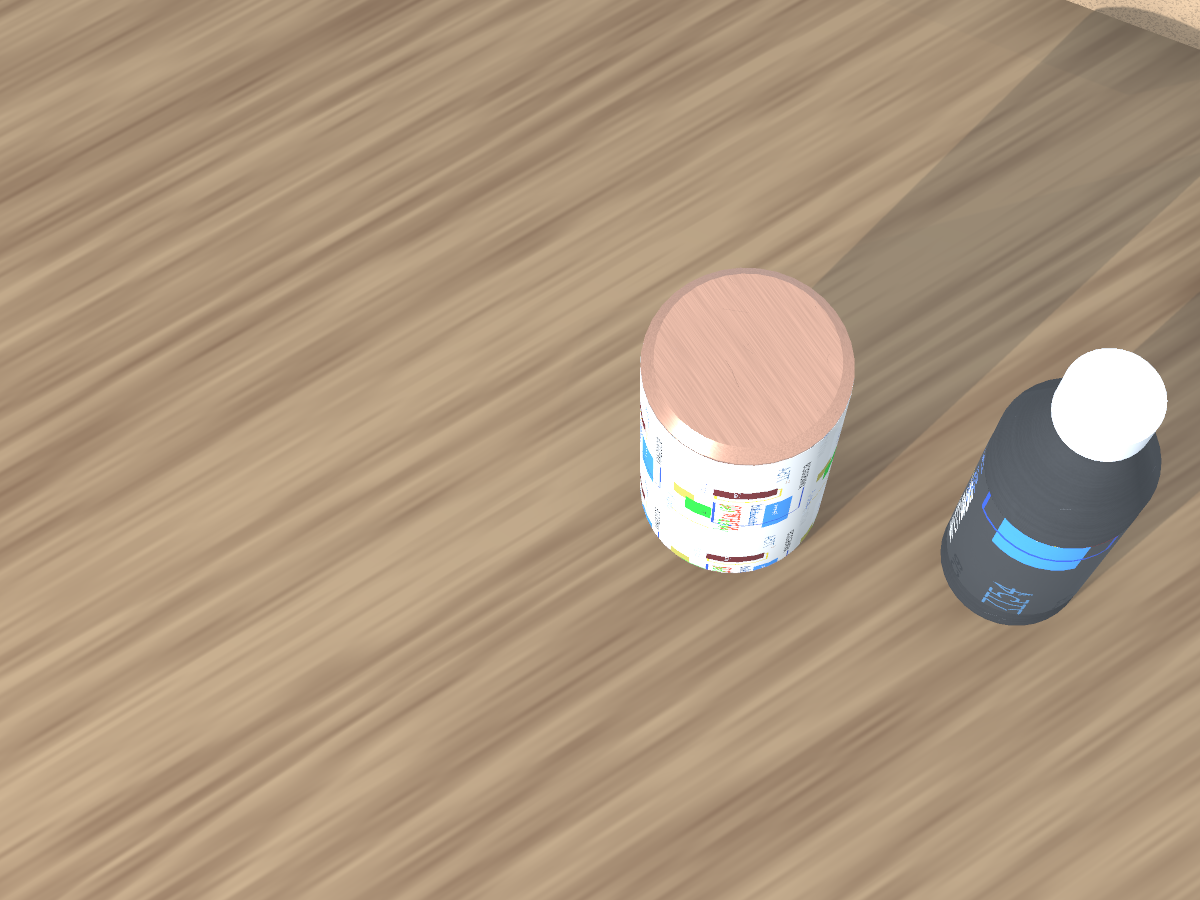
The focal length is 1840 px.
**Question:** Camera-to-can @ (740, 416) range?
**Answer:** 558 mm

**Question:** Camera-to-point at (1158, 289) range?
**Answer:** 704 mm

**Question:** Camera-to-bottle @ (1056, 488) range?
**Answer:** 548 mm

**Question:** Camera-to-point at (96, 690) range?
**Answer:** 657 mm

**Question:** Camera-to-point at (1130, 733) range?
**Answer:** 644 mm

